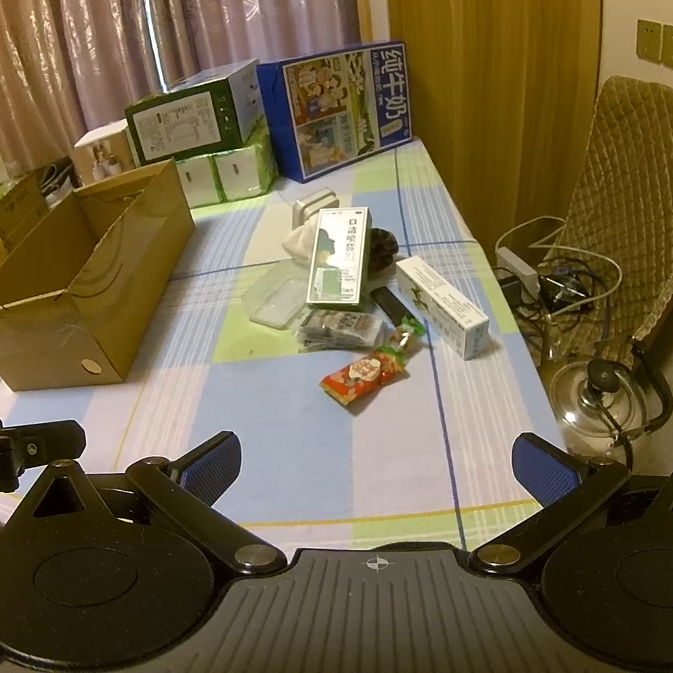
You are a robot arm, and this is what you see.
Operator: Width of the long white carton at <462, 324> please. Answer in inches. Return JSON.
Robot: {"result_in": 1.5}
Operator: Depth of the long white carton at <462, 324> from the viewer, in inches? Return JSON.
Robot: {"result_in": 14.0}
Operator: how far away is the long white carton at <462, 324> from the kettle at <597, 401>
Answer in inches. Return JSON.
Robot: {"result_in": 10.6}
